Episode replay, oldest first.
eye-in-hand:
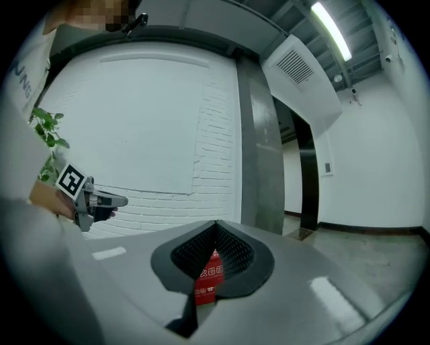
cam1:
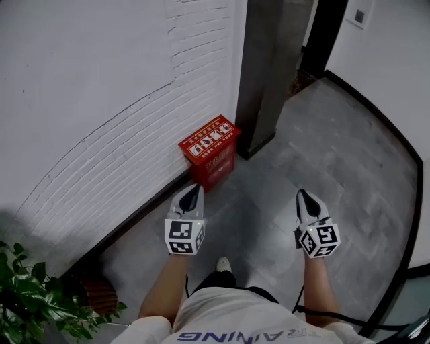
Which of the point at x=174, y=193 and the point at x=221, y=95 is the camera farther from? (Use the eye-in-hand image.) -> the point at x=221, y=95
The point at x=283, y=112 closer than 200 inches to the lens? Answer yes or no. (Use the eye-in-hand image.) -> yes
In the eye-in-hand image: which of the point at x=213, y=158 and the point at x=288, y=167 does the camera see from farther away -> the point at x=288, y=167
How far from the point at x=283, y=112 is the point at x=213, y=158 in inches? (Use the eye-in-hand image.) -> 83.1 inches
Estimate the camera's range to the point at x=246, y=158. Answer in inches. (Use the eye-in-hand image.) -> 35.6 inches
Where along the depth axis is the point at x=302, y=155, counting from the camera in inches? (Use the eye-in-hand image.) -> 88.9 inches
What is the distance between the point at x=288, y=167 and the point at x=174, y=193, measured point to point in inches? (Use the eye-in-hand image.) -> 138.7 inches
